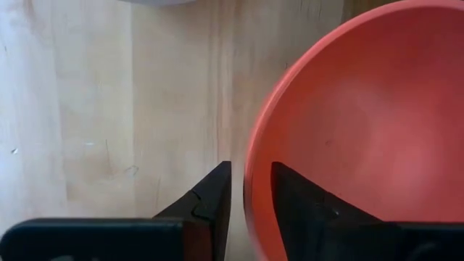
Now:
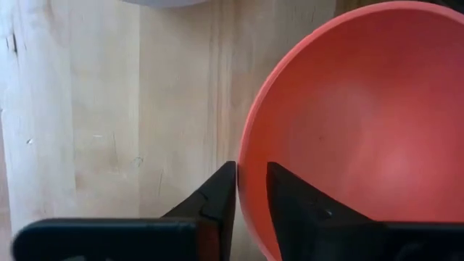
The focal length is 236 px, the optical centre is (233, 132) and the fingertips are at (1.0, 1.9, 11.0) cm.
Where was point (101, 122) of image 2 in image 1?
[92, 129]
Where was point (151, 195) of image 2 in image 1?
[147, 205]
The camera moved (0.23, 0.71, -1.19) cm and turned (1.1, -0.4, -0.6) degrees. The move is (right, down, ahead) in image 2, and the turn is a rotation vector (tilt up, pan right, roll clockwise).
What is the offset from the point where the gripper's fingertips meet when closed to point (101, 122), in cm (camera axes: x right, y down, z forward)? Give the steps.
In image 1: (92, 129)
Lens distortion: small
Corrected for the turn = (92, 129) rotated by (-1.1, 0.4, 0.6) degrees = (94, 132)
Disparity in y = 132 - 122 = 10 px
Pixels from centre = 132 - 132 = 0 px
Depth = (focal length × move down - pixels from centre × move ahead) / disparity = (236 × 0.71 - 0 × (-1.19)) / 10 = (167.56 - 0) / 10 = 167.56 / 10 = 16.8 cm
Right of the camera = (x - centre x) × depth / focal length = (101 - 233) × 16.8 / 236 = -9.4 cm
Down from the camera = (y - centre y) × depth / focal length = (122 - 132) × 16.8 / 236 = -0.7 cm
From the fingertips = (right, down, depth) - fingertips = (-9.4, -0.7, 16.8) - (1.0, 1.9, 11.0) = (-10.4, -2.6, 5.8) cm
Between the fingers? no
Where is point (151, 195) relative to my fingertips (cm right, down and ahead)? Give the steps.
In image 1: (147, 205)
Lens distortion: small
Corrected for the turn = (147, 205) rotated by (-1.1, 0.4, 0.6) degrees = (148, 209)
Disparity in y = 209 - 195 = 14 px
Pixels from centre = 209 - 132 = 77 px
Depth = (focal length × move down - pixels from centre × move ahead) / disparity = (236 × 0.71 - 77 × (-1.19)) / 14 = (167.56 - (-91.63)) / 14 = 259.19 / 14 = 18.5 cm
Right of the camera = (x - centre x) × depth / focal length = (151 - 233) × 18.5 / 236 = -6.4 cm
Down from the camera = (y - centre y) × depth / focal length = (195 - 132) × 18.5 / 236 = 4.9 cm
From the fingertips = (right, down, depth) - fingertips = (-6.4, 4.9, 18.5) - (1.0, 1.9, 11.0) = (-7.4, 3.0, 7.5) cm
Between the fingers? no
